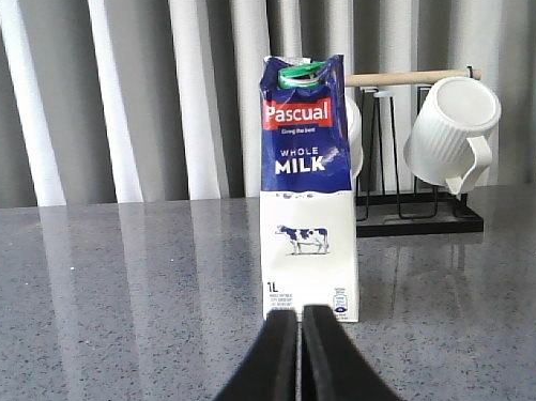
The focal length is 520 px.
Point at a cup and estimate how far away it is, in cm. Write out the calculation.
Position in the image: (446, 150)
Edges: (434, 184), (479, 82)
Apparent span = √((479 - 434)² + (184 - 82)²) = 111 px
True span ≈ 11.7 cm
Distance from the camera = focal length × true span / apparent span = 520 × 11.7 / 111 = 54.8 cm
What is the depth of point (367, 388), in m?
0.080
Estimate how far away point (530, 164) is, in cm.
81.0
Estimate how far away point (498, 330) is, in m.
0.385
